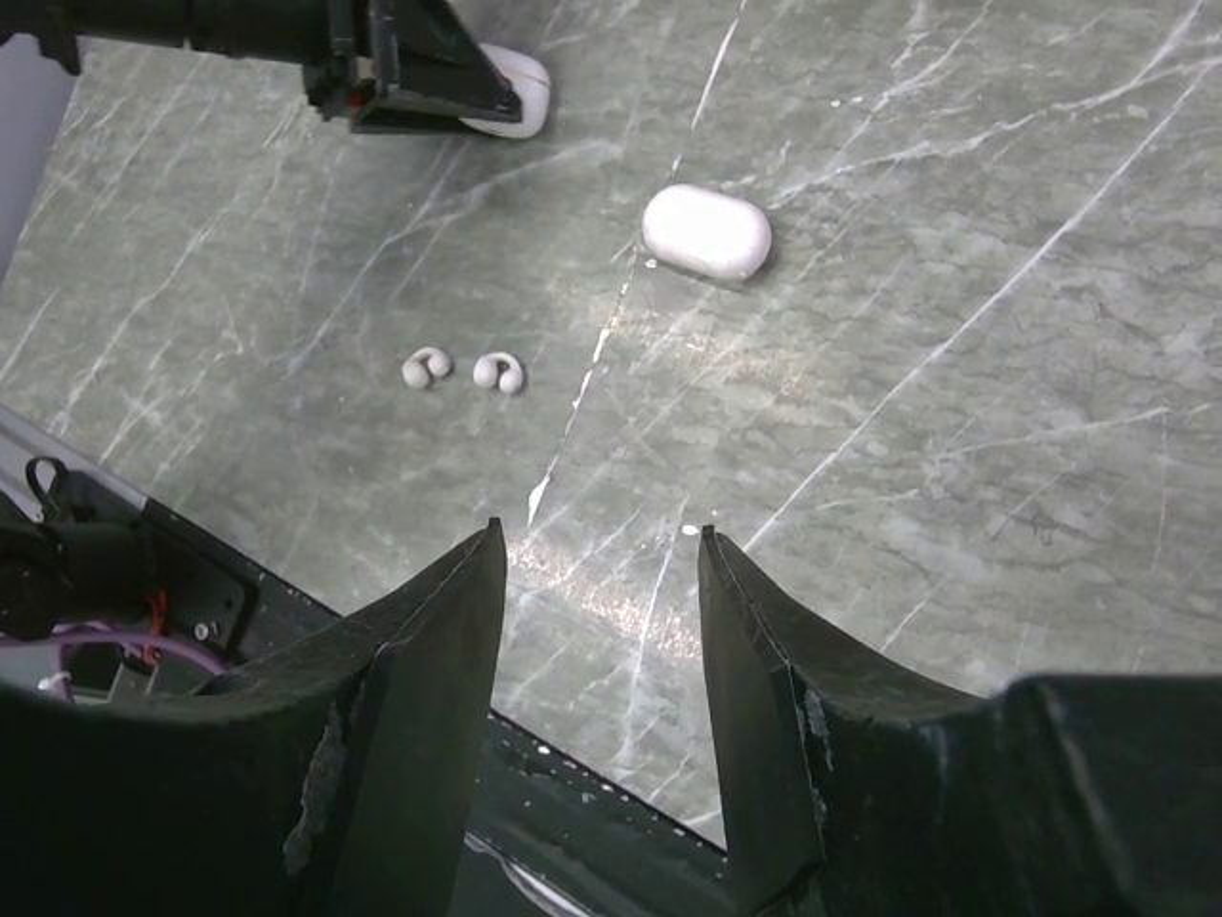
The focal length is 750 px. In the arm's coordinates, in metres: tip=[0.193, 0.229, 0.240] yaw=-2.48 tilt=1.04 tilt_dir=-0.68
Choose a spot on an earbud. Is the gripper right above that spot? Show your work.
Earbud: pixel (499, 371)
Going straight down, the gripper lands at: (791, 547)
Offset right in the picture ≈ -0.158 m
Offset up in the picture ≈ 0.098 m
Picture right, in the arm's axes = (cos(yaw), sin(yaw)) = (cos(-2.48), sin(-2.48)) = (-0.789, -0.614)
Picture up, in the arm's axes = (-sin(yaw), cos(yaw)) = (0.614, -0.789)
Move = offset right × picture right + offset up × picture up = -0.158 × (-0.789, -0.614) + 0.098 × (0.614, -0.789) = (0.185, 0.020) m
New position = tip + move = (0.193, 0.229) + (0.185, 0.020) = (0.378, 0.249) m
Distance to move = √(0.185² + 0.020²) = 0.186 m
Lined up (within 0.02 m)? 0.186 ≥ 0.02, so no
